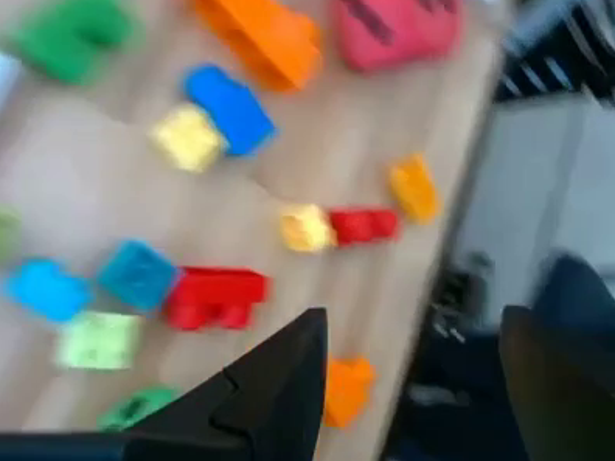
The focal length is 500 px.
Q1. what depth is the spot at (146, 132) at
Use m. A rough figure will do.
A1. 0.34 m

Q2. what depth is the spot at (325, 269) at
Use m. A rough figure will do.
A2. 0.43 m

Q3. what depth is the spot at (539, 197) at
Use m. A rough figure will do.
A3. 2.24 m

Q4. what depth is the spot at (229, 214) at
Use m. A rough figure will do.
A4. 0.37 m

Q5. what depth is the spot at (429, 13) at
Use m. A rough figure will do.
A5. 0.38 m

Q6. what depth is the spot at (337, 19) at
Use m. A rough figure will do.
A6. 0.42 m

